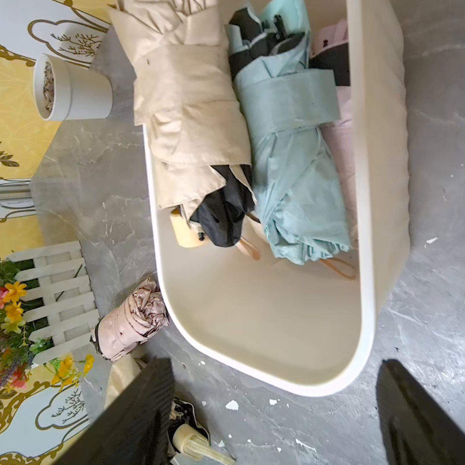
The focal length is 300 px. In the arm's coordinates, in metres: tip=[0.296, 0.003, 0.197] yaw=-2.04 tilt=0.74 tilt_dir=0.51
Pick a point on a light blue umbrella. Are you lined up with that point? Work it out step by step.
Light blue umbrella: pixel (288, 95)
Spot straight below the gripper: (411, 254)
Offset right in the image ≈ -0.052 m
Offset up in the image ≈ 0.106 m
Image right, in the arm's axes = (cos(yaw), sin(yaw)) = (cos(-2.04), sin(-2.04)) = (-0.452, -0.892)
Image up, in the arm's axes = (-sin(yaw), cos(yaw)) = (0.892, -0.452)
Move = offset right × image right + offset up × image up = -0.052 × (-0.452, -0.892) + 0.106 × (0.892, -0.452) = (0.118, -0.002) m
New position = tip + move = (0.296, 0.003) + (0.118, -0.002) = (0.414, 0.001) m
Length of the move = √(0.118² + (-0.002)²) = 0.118 m
Lined up (within 0.02 m)? 0.118 ≥ 0.02, so no
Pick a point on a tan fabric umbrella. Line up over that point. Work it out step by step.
Tan fabric umbrella: pixel (167, 21)
Spot straight below the gripper: (411, 254)
Offset right in the image ≈ -0.098 m
Offset up in the image ≈ 0.141 m
Image right, in the arm's axes = (cos(yaw), sin(yaw)) = (cos(-2.04), sin(-2.04)) = (-0.452, -0.892)
Image up, in the arm's axes = (-sin(yaw), cos(yaw)) = (0.892, -0.452)
Move = offset right × image right + offset up × image up = -0.098 × (-0.452, -0.892) + 0.141 × (0.892, -0.452) = (0.170, 0.024) m
New position = tip + move = (0.296, 0.003) + (0.170, 0.024) = (0.466, 0.027) m
Length of the move = √(0.170² + 0.024²) = 0.172 m
Already lined up (within 0.02 m)? 0.172 ≥ 0.02, so no
